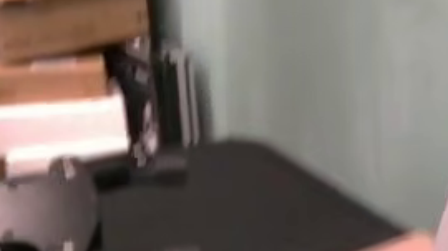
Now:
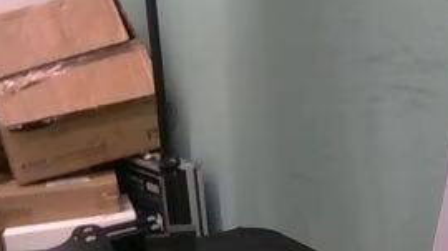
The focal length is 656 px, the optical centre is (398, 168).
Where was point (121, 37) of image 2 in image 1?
out of view
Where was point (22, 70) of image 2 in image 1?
out of view
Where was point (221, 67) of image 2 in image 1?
out of view
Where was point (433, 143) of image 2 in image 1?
[438, 61]
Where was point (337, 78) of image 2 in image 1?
out of view
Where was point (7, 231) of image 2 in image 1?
out of view
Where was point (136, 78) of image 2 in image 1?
out of view
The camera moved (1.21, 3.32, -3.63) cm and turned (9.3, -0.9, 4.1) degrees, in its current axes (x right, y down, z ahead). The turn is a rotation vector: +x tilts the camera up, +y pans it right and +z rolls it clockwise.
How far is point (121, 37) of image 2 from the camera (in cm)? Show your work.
In image 1: out of view, so can't triangulate
Estimated depth ≈ 173.2 cm
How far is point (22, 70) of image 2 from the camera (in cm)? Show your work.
In image 1: out of view, so can't triangulate
Estimated depth ≈ 162.7 cm
